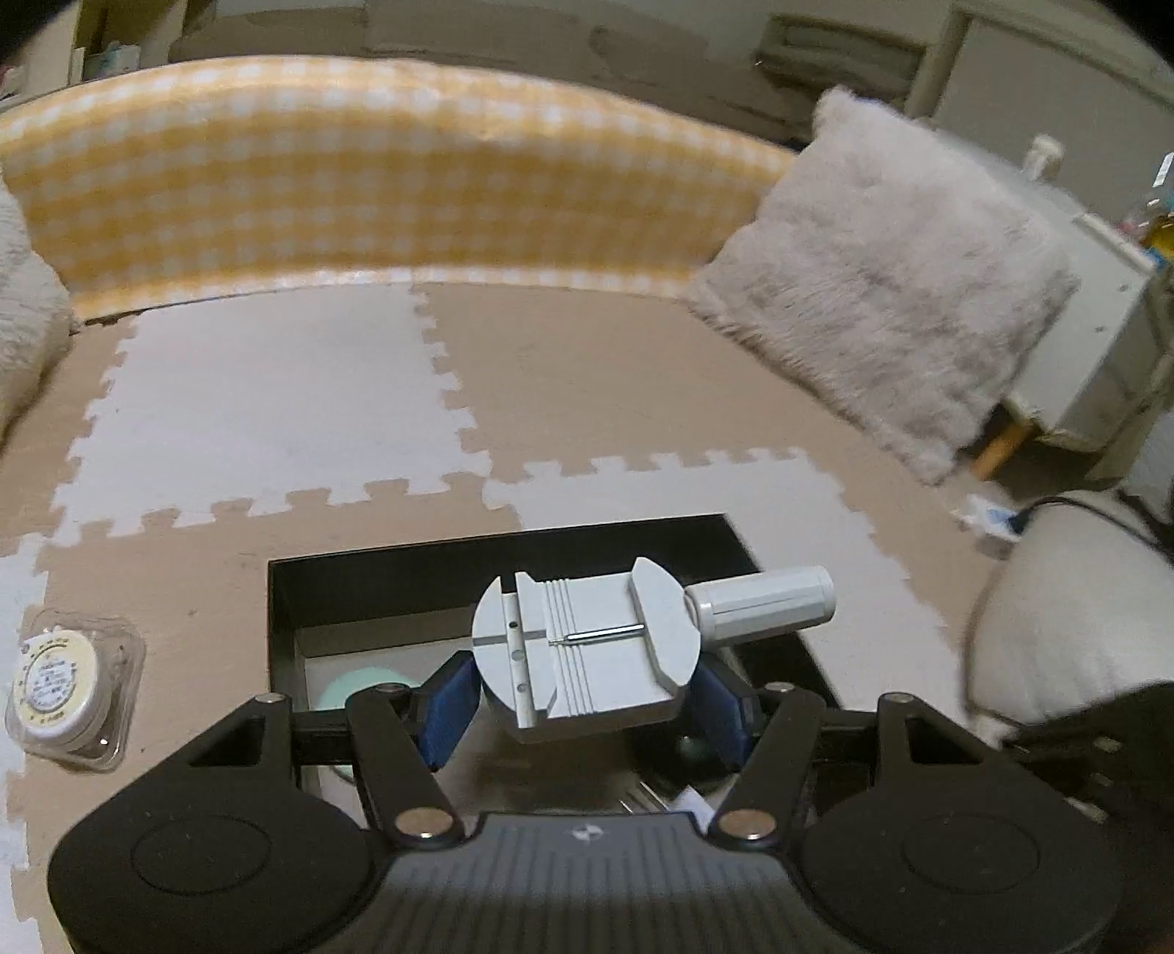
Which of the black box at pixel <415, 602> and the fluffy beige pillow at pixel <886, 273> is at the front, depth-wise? the black box
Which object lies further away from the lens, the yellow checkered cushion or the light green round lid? the yellow checkered cushion
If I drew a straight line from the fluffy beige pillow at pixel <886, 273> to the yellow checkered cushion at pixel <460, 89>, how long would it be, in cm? around 43.2 centimetres
